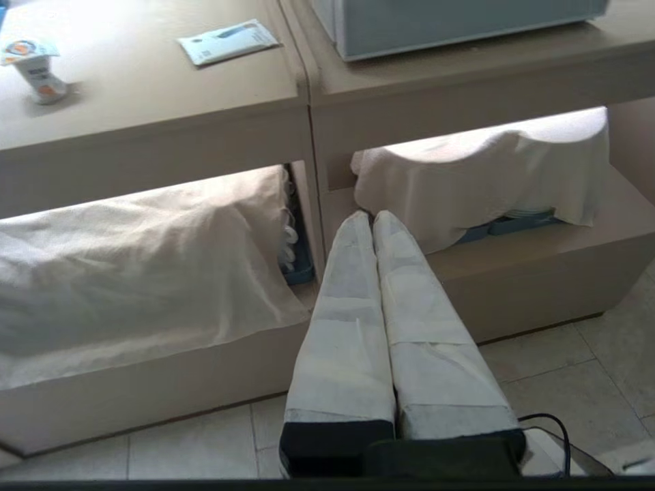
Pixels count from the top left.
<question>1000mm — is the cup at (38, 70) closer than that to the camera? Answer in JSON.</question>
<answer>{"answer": true}</answer>
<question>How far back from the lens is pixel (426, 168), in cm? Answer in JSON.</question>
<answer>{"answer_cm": 86.2}</answer>
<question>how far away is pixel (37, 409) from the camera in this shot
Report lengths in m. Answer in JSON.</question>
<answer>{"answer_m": 0.992}</answer>
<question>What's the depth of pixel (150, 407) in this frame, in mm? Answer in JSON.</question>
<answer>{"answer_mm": 1107}</answer>
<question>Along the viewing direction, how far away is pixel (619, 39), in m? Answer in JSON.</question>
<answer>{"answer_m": 0.618}</answer>
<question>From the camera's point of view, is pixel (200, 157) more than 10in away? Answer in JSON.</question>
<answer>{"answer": true}</answer>
